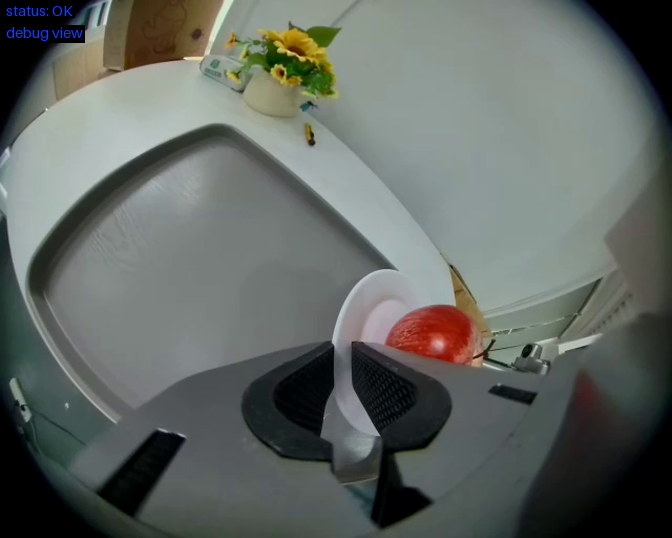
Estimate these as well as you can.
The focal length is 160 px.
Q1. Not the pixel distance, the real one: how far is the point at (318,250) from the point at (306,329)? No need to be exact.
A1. 82 millimeters

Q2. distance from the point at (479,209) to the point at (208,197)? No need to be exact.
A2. 795 millimeters

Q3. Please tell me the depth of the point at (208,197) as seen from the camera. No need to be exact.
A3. 114 millimeters

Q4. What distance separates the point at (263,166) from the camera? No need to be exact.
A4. 157 millimeters

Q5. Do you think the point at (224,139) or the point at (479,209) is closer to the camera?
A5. the point at (224,139)

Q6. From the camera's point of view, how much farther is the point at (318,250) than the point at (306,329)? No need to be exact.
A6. 39 millimeters

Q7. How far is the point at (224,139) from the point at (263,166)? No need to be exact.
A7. 62 millimeters

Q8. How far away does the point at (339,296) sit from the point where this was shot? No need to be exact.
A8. 166 millimeters

